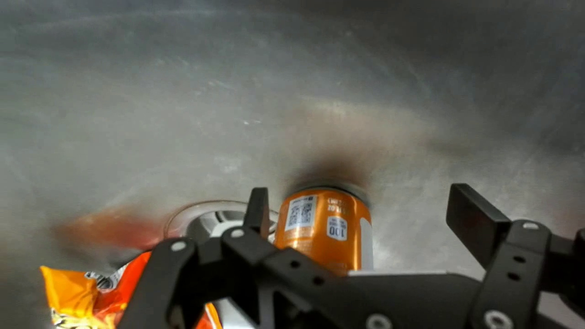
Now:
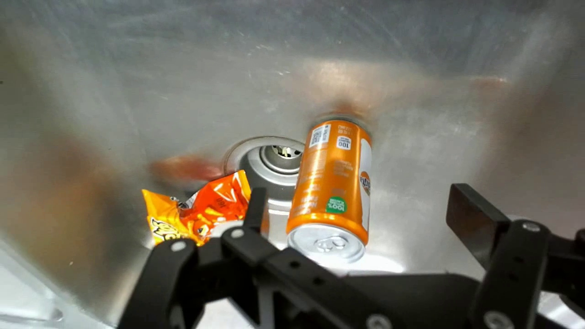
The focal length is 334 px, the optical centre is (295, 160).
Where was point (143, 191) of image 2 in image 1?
[42, 268]
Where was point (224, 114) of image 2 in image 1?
[162, 171]
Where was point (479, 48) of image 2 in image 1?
[547, 107]
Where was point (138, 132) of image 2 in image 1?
[31, 190]
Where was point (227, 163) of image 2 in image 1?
[169, 230]
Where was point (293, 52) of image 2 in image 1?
[266, 94]
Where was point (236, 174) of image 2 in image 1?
hidden
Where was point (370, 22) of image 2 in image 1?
[390, 58]
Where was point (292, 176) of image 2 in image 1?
hidden
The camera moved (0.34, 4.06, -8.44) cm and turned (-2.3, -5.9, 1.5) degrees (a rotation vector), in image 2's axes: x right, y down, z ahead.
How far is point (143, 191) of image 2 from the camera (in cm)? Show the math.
Match in image 1: (42, 268)
Lens distortion: small
With the camera's turn undone = (42, 268) rotated by (2.3, 5.9, -1.5) degrees = (97, 252)
Disparity in y = 252 - 191 = 61 px
Pixels from centre = 252 - 160 = 92 px
Depth = (focal length · move down - pixels from centre · move ahead) / disparity = (334 · 4.06 - 92 · (-8.44)) / 61 = (1356.04 - (-776.48)) / 61 = 2132.52 / 61 = 35.0 cm
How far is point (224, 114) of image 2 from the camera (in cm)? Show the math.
Match in image 1: (162, 171)
Lens distortion: small
With the camera's turn undone = (162, 171) rotated by (2.3, 5.9, -1.5) degrees = (201, 160)
Disparity in y = 160 - 114 = 46 px
Pixels from centre = 160 - 160 = 0 px
Depth = (focal length · move down - pixels from centre · move ahead) / disparity = (334 · 4.06 - 0 · (-8.44)) / 46 = (1356.04 - 0) / 46 = 1356.04 / 46 = 29.5 cm
